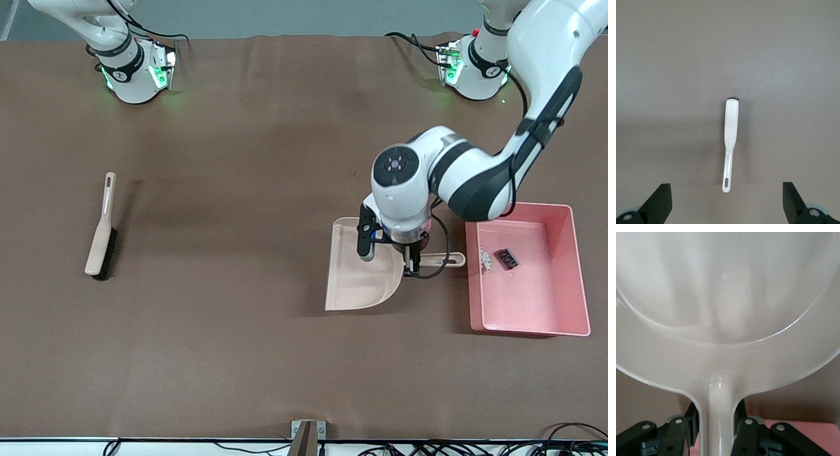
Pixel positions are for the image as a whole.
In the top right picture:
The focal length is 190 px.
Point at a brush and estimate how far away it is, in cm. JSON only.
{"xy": [731, 129], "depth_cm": 56.2}
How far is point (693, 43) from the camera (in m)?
0.588
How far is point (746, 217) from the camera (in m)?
0.651
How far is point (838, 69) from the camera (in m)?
0.588
